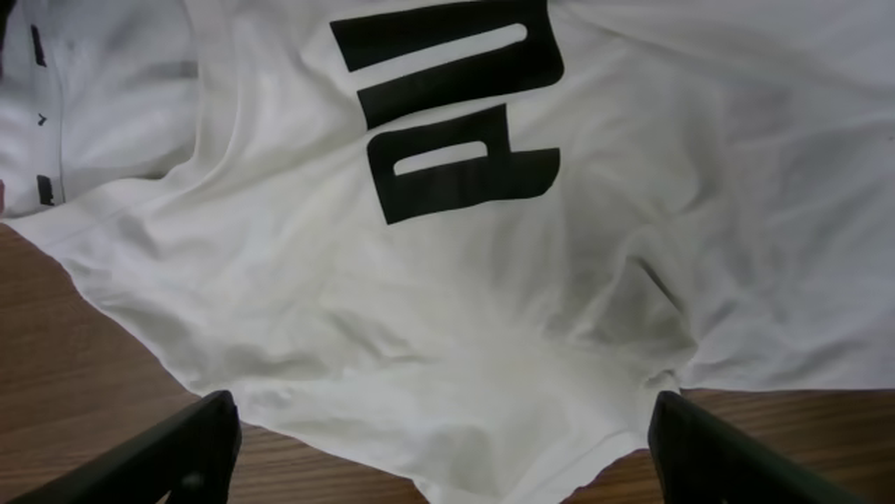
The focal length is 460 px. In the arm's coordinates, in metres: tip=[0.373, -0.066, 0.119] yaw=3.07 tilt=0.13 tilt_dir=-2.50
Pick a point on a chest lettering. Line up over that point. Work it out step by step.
Chest lettering: at (448, 126)
Where the gripper would land: (419, 224)
Error right in the image ≈ 0.014 m
Error up in the image ≈ 0.045 m
Image right, in the arm's axes = (cos(yaw), sin(yaw)) = (cos(3.07), sin(3.07)) = (-0.997, 0.072)
Image up, in the arm's axes = (-sin(yaw), cos(yaw)) = (-0.072, -0.997)
Move = error right × image right + error up × image up = 0.014 × (-0.997, 0.072) + 0.045 × (-0.072, -0.997) = (-0.017, -0.044) m
Target = tip + move = (0.373, -0.066) + (-0.017, -0.044) = (0.356, -0.110) m
Length of the move = √((-0.017)² + (-0.044)²) = 0.047 m
Lined up to begin with (within 0.02 m)? 0.047 ≥ 0.02, so no
